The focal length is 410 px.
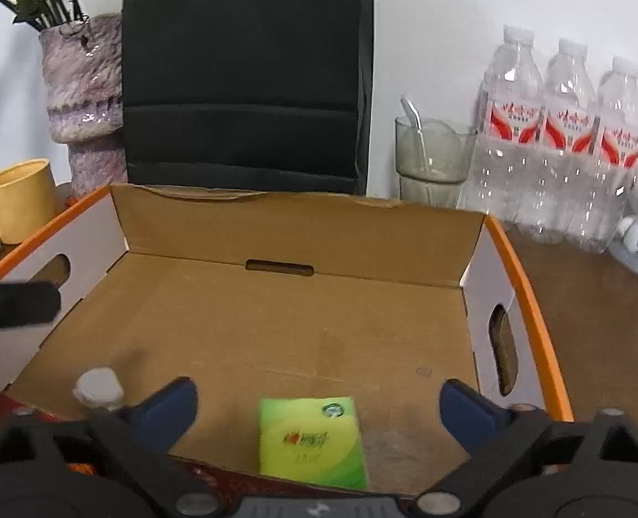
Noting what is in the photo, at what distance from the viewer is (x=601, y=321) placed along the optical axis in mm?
296

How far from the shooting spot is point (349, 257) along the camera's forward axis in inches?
12.98

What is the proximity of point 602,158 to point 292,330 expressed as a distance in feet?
1.170

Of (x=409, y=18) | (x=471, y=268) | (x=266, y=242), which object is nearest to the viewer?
(x=471, y=268)

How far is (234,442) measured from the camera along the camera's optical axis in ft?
0.673

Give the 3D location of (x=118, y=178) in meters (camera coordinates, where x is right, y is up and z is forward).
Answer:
(-0.250, 0.104, 0.464)

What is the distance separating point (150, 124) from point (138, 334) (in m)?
0.231

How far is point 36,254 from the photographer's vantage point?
9.84 inches

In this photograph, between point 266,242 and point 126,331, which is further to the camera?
point 266,242

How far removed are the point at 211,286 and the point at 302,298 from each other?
76mm

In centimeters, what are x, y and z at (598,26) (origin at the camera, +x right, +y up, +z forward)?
(30.4, 26.2, 31.9)

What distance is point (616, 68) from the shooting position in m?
0.315

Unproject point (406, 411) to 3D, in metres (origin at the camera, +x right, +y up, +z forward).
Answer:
(0.051, -0.088, 0.224)

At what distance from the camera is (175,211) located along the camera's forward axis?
33.6cm

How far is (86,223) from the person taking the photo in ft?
1.002

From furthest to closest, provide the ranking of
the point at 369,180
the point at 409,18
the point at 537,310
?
the point at 369,180
the point at 409,18
the point at 537,310

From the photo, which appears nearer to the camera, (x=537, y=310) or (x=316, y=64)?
(x=537, y=310)

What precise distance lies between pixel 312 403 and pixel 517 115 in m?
0.330

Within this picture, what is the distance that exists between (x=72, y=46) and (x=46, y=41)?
4.3cm

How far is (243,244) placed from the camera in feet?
1.119

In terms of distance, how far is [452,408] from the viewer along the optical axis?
0.120 metres

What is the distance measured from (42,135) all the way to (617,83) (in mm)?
824
